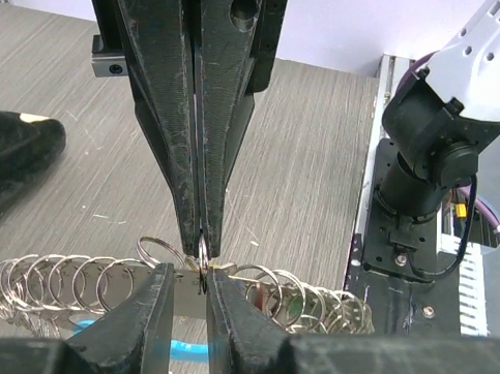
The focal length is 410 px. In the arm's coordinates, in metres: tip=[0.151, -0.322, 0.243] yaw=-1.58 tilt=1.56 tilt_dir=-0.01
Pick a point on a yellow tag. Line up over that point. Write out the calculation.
Yellow tag: at (459, 205)
Going straight down, the gripper lands at: (188, 286)
Error right in the image ~ 0.298 m
Error up in the image ~ 0.227 m
Image right, in the arm's axes = (cos(yaw), sin(yaw)) = (cos(-1.58), sin(-1.58)) = (-0.009, -1.000)
Image up, in the arm's axes = (-sin(yaw), cos(yaw)) = (1.000, -0.009)
Move = error right * image right + error up * image up = 0.298 * (-0.009, -1.000) + 0.227 * (1.000, -0.009) = (0.224, -0.300) m
Target = tip + move = (0.151, -0.322) + (0.224, -0.300) = (0.375, -0.622) m
Length of the move = sqrt(0.224**2 + (-0.300)**2) = 0.374 m
Lined up before moving (within 0.02 m)? 0.374 >= 0.02, so no
